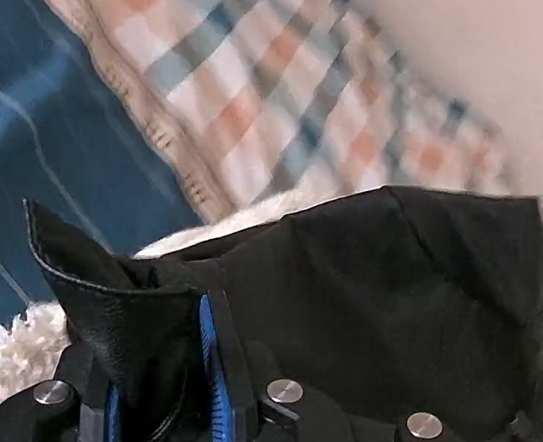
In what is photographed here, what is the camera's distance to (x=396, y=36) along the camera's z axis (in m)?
0.824

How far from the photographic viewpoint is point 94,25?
1.149 feet

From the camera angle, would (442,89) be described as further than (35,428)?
Yes

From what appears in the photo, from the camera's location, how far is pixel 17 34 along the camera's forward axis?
291 millimetres

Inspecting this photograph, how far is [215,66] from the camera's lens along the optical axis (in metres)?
0.450

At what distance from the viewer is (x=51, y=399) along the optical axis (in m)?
0.070

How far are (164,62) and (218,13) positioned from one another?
0.121 m

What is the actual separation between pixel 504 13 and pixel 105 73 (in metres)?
0.734

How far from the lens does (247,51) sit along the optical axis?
49.5 cm

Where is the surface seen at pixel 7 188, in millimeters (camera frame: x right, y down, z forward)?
(-170, -19, 264)

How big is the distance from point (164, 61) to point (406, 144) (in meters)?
0.441

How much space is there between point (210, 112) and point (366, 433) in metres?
0.386

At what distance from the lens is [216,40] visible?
46.3 cm

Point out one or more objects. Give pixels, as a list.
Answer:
- black garment [384, 273]

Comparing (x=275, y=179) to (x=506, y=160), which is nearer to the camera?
(x=275, y=179)

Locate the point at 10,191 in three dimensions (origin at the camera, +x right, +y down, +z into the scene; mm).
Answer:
(-168, -17, 265)

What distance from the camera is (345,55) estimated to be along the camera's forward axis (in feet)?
2.171

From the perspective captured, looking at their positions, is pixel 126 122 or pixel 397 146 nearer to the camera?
pixel 126 122
